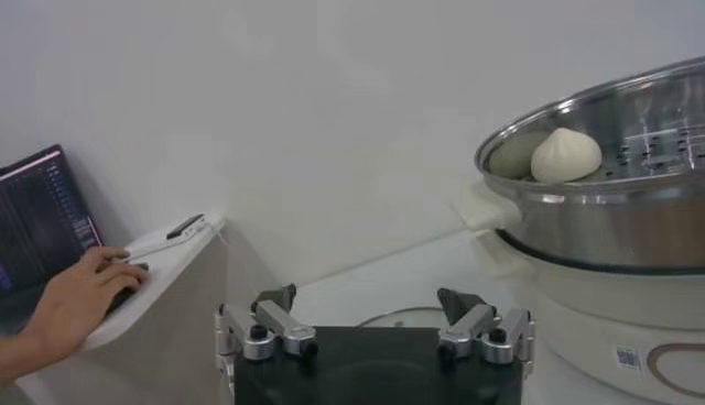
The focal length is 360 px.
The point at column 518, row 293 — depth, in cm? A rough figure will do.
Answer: 50 cm
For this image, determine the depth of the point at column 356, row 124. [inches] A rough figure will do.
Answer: 26 in
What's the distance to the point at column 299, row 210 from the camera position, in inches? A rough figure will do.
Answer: 28 in
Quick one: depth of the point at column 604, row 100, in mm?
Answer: 422 mm
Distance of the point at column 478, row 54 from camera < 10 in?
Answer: No
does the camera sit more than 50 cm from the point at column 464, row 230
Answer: Yes
